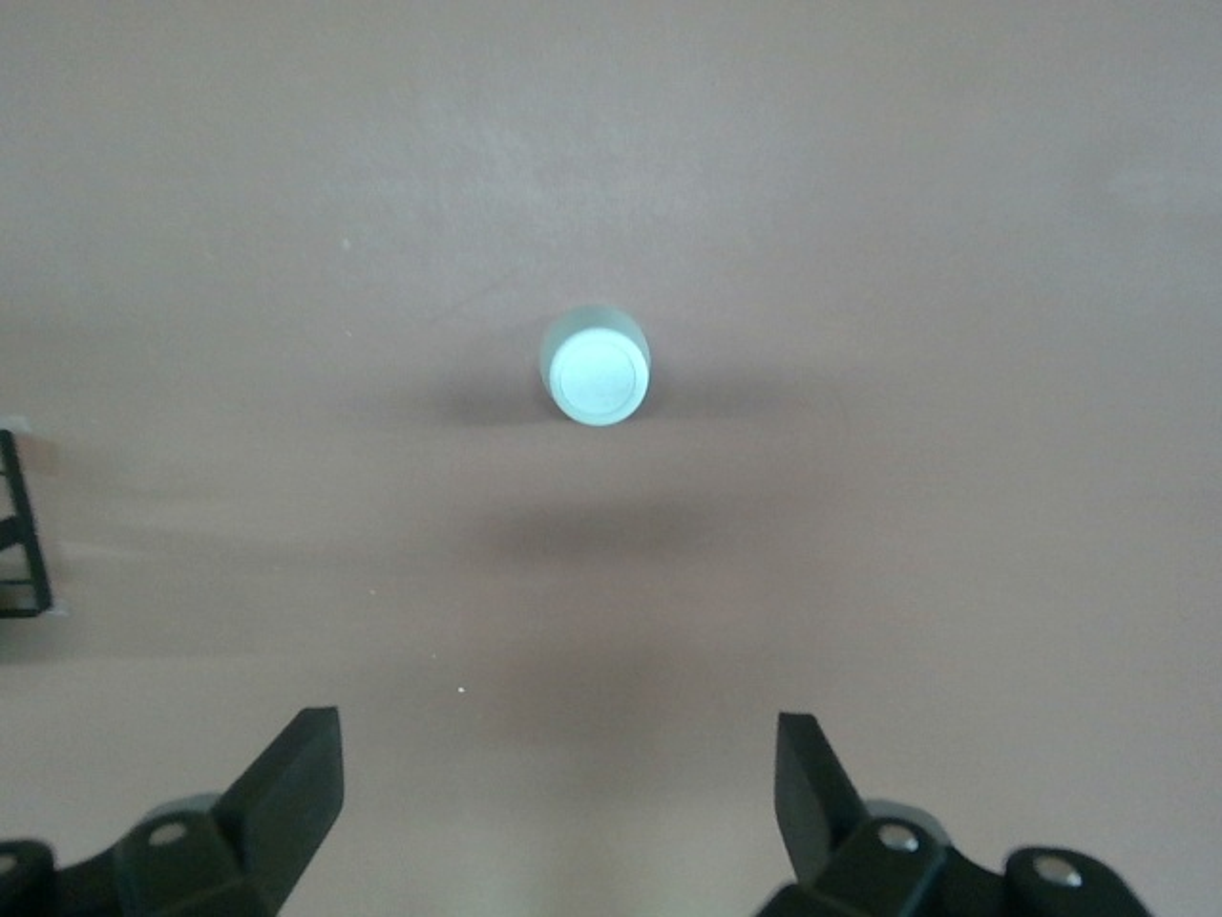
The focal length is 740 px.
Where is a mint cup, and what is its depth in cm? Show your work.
Position in the image: (596, 369)
Edges: (539, 366), (650, 366)
Span in pixels = 650 − 539 = 111 px
True span ≈ 6.4 cm
Depth = focal length × true span ÷ span in pixels = 740 × 6.4 ÷ 111 = 42.7 cm
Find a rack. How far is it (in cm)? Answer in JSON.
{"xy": [21, 526], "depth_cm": 49.6}
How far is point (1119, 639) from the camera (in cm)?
57.3
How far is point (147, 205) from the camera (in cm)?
45.8
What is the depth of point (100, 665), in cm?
53.0
